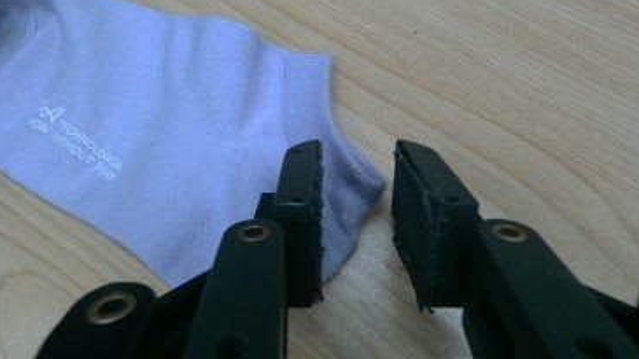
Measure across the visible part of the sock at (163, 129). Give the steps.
Physical size ~ 8.0 cm
Edge pixels: (122, 243), (205, 18)
Size in pixels = sqrt((205 - 122)**2 + (243 - 18)**2) = 240 px
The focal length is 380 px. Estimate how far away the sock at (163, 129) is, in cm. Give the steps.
Distance from the camera = focal length * physical size / size in pixels = 380 * 8.0 / 240 = 12.7 cm
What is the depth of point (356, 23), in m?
0.150
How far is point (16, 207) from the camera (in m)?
0.124
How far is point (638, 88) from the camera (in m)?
0.128
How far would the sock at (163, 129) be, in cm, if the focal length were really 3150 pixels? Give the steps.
Distance from the camera = focal length * physical size / size in pixels = 3150 * 8.0 / 240 = 105.0 cm
